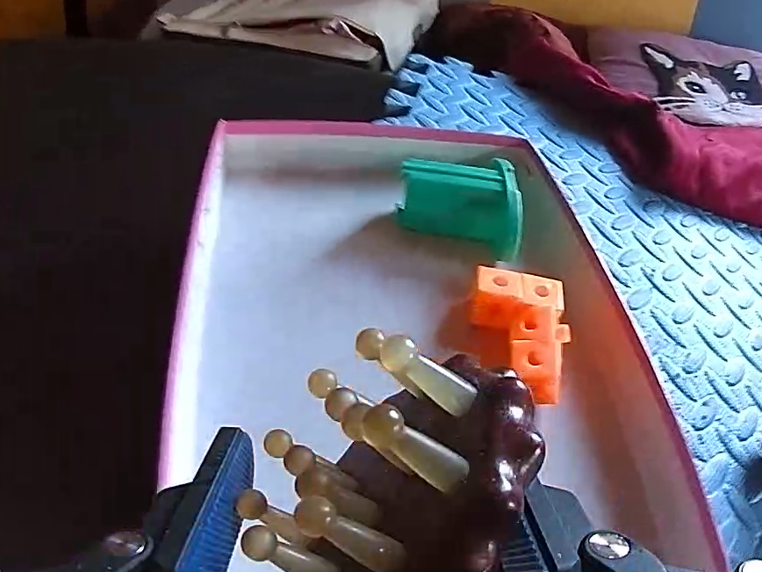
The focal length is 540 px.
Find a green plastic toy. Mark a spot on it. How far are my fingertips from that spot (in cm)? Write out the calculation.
Where the fingertips would meet: pixel (361, 436), depth ≈ 13.1 cm
Green plastic toy: pixel (453, 200), depth ≈ 26.5 cm
Ahead = object depth − fingertip depth = 26.5 − 13.1 = 13.4 cm
Right of the fingertips ≈ 4.6 cm
Down from the fingertips ≈ -8.2 cm
Distance = √(ahead² + right² + down²) = √(13.4² + 4.6² + (-8.2)²) = 16.4 cm
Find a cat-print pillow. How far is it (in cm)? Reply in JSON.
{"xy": [711, 85], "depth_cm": 65.5}
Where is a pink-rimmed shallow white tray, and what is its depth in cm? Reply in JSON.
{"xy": [302, 256], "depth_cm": 26.2}
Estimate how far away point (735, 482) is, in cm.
20.1
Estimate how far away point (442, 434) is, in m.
0.094
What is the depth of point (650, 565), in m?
0.067
